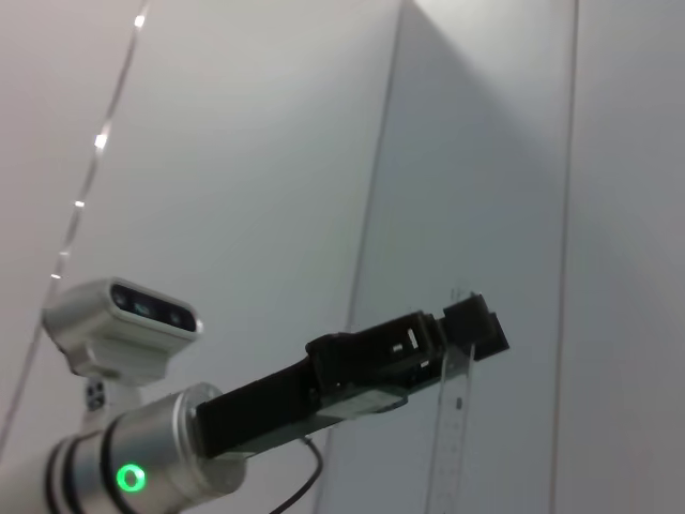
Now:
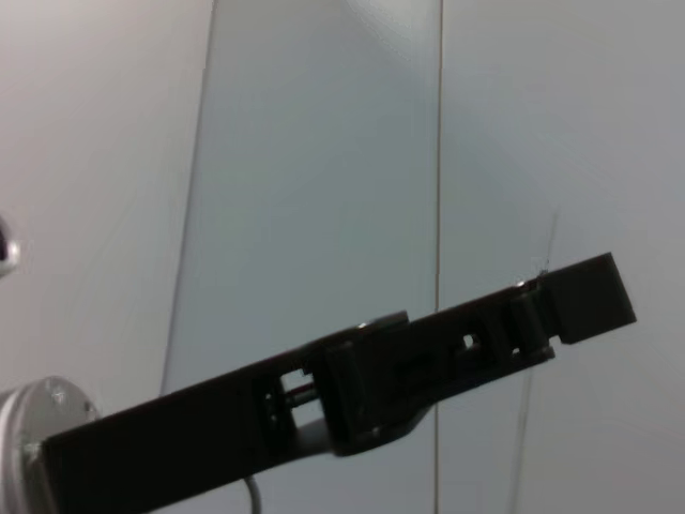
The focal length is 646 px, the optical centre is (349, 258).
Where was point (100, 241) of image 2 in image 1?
[286, 310]
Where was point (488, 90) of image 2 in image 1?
[613, 180]
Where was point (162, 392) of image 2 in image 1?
[333, 440]
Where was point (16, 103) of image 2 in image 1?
[228, 203]
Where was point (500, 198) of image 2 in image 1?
[622, 280]
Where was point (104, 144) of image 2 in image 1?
[292, 230]
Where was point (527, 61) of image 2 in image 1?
[648, 154]
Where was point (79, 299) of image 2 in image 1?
[269, 357]
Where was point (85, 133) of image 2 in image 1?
[277, 223]
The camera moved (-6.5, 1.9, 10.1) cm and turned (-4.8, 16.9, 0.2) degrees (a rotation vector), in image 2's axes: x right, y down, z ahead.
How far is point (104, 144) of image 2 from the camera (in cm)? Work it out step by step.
In image 1: (292, 230)
Lens distortion: small
Without the rotation = (292, 230) rotated by (4.8, -16.9, -0.2) degrees = (87, 171)
Disparity in y = 171 − 144 = 27 px
Pixels from centre = 171 − 258 = -87 px
Depth = (focal length × move down − pixels from centre × move ahead) / disparity = (646 × 1.9 − (-87) × 10.1) / 27 = (1227.4 − (-878.7)) / 27 = 2106.1 / 27 = 78.0 cm
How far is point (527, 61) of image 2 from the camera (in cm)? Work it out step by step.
In image 1: (648, 154)
Lens distortion: small
Without the rotation = (648, 154) rotated by (4.8, -16.9, -0.2) degrees = (441, 108)
Disparity in x = 441 − 527 = -86 px
Pixels from centre = 441 − 349 = 92 px
Depth = (focal length × move right − pixels from centre × move ahead) / disparity = (646 × (-6.5) − 92 × 10.1) / (-86) = (-4199 − 929.2) / (-86) = -5128.2 / (-86) = 59.6 cm
